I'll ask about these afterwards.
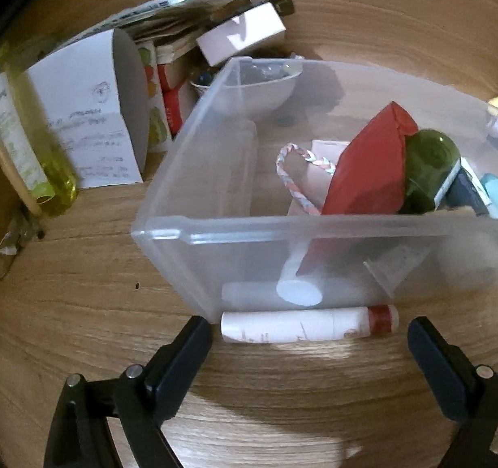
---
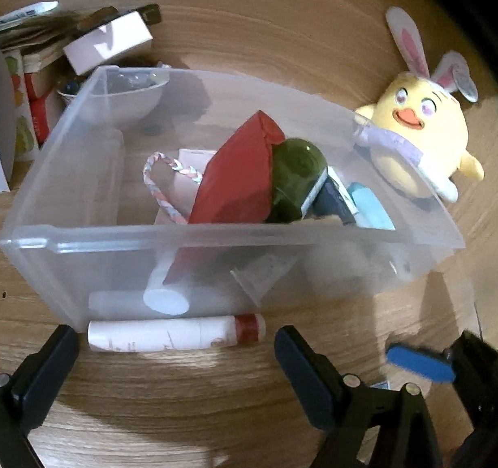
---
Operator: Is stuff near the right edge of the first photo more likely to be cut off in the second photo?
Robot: No.
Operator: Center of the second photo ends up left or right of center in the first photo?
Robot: Right.
